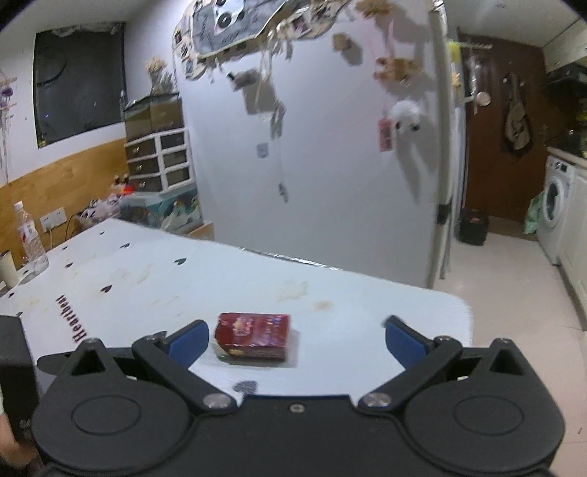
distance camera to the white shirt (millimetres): Not visible
